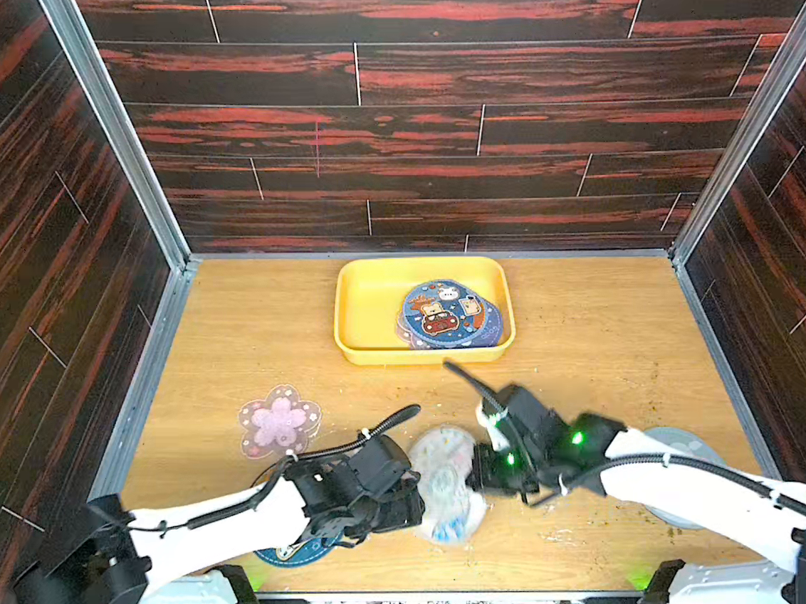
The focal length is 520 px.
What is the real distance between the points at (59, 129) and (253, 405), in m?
0.56
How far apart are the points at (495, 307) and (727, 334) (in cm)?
48.1
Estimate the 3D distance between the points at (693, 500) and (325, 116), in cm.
82.4
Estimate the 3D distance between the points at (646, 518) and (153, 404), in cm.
89.2
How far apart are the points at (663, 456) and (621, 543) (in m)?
0.39
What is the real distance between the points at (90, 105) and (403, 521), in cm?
88.4
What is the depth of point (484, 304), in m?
1.11
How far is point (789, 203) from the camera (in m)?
0.90
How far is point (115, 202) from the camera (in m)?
1.01
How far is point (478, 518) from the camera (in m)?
0.77
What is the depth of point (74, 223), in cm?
87.7
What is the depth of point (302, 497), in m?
0.58
